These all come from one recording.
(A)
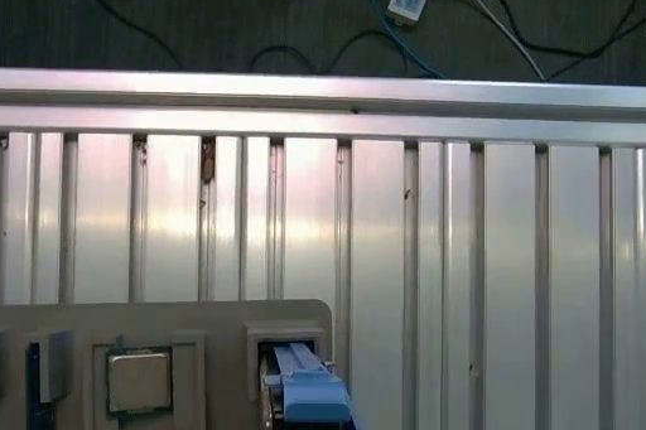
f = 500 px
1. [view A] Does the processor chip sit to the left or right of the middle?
left
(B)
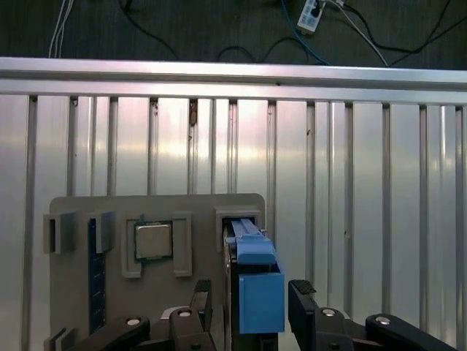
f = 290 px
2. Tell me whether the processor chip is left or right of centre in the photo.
left
